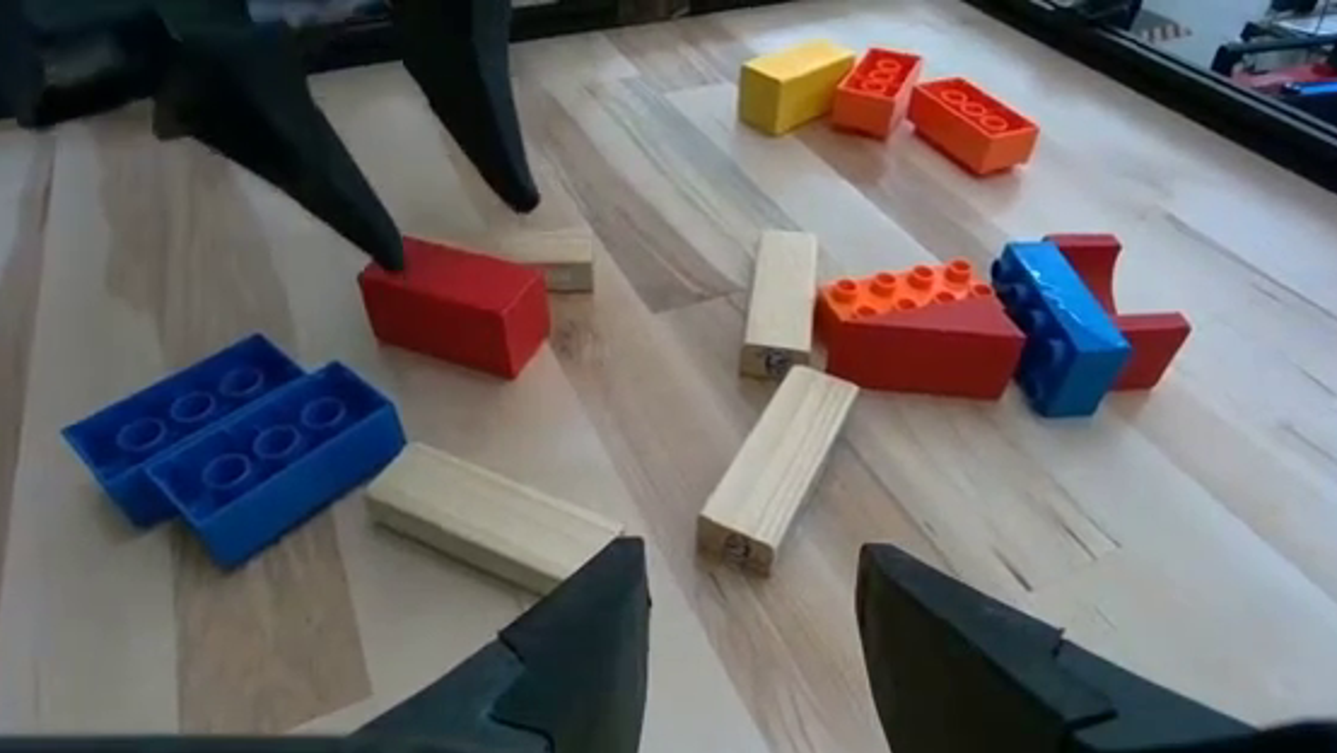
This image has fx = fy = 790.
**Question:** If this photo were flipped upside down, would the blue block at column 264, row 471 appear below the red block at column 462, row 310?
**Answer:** no

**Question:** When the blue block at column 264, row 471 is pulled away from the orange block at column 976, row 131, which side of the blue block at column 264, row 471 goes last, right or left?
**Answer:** right

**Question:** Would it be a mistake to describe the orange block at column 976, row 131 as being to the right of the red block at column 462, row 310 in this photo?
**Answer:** no

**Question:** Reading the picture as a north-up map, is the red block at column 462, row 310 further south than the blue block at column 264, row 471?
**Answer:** no

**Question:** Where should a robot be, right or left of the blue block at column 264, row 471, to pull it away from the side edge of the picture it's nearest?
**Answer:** right

